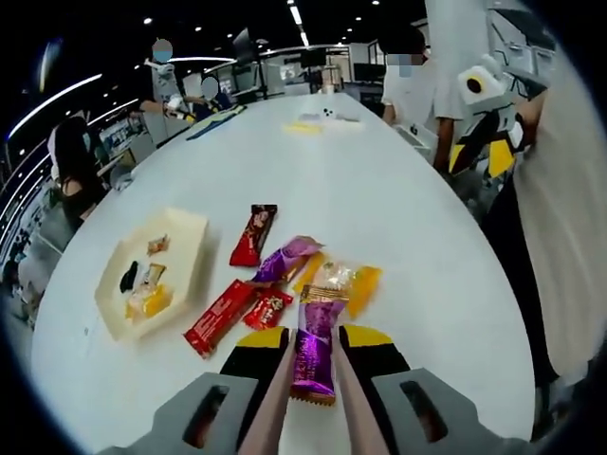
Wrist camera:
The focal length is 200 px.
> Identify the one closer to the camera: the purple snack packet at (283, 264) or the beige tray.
purple snack packet
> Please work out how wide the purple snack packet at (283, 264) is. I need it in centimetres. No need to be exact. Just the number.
3
